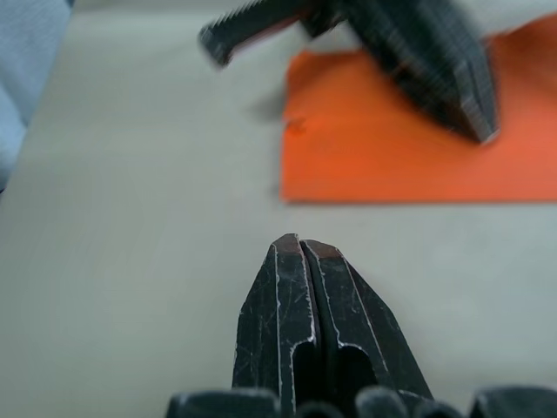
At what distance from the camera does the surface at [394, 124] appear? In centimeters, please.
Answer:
12.5
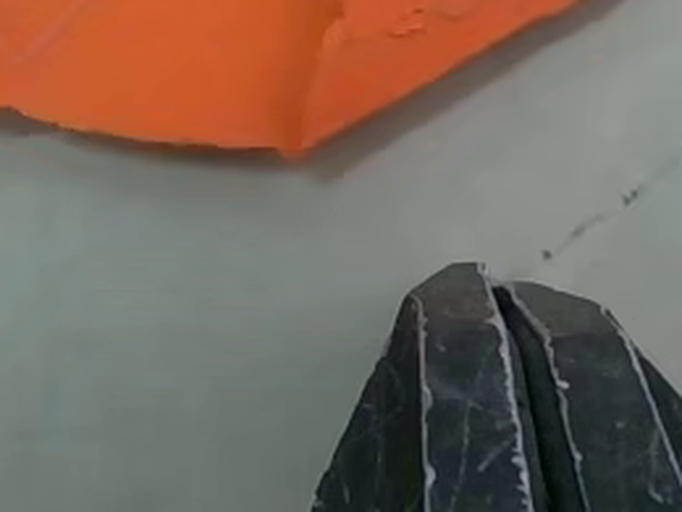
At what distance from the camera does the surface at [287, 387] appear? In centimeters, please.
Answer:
10.3
